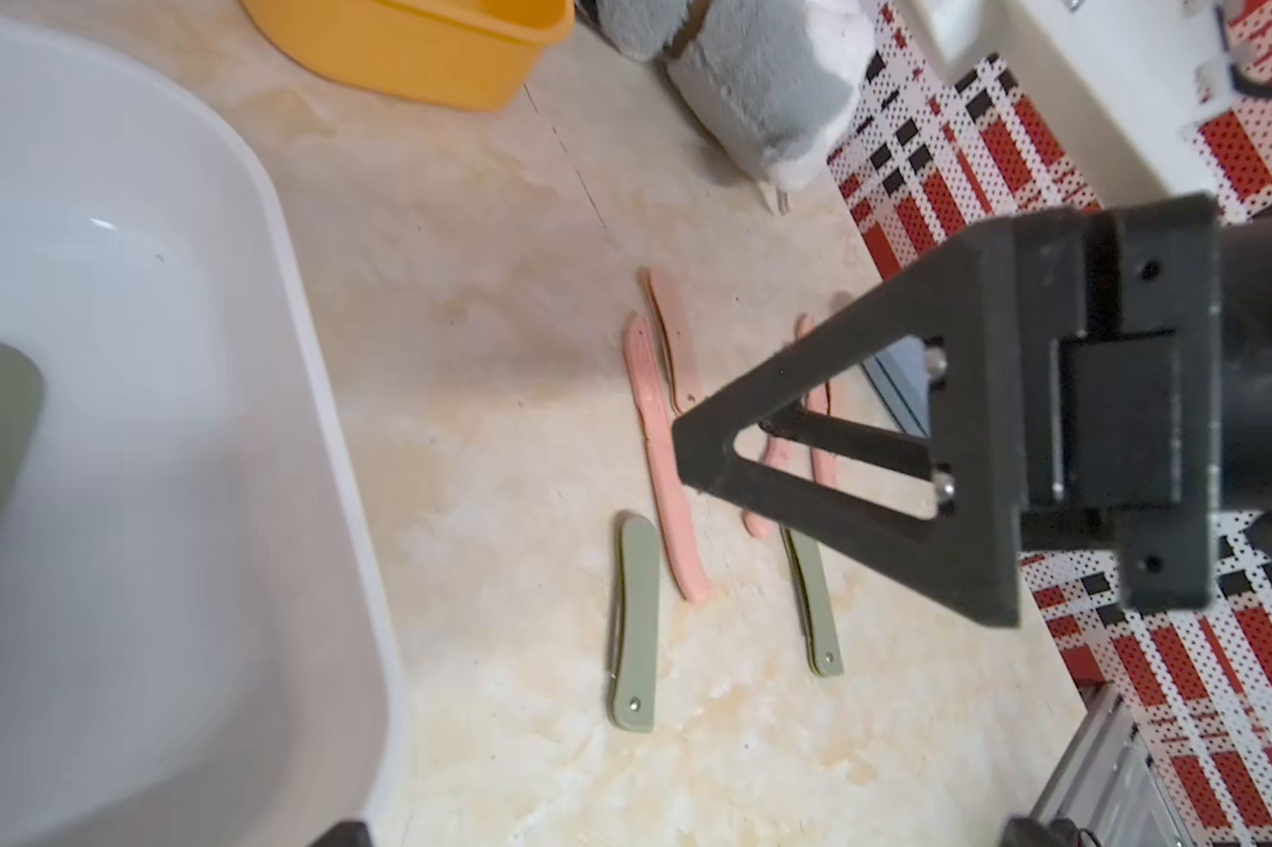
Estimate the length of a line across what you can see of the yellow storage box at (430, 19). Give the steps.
Actual size: about 15.3 cm
Endpoints: (253, 19), (573, 19)
Size in the image = 573 - 253 = 320 px
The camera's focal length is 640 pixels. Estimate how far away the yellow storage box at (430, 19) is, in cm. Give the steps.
Depth = focal length * actual size / size in the image = 640 * 15.3 / 320 = 30.6 cm
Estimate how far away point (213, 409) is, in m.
0.234
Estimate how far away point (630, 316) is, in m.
0.393
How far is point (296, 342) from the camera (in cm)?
20.0
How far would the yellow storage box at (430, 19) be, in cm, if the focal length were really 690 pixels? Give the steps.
Depth = focal length * actual size / size in the image = 690 * 15.3 / 320 = 33.0 cm
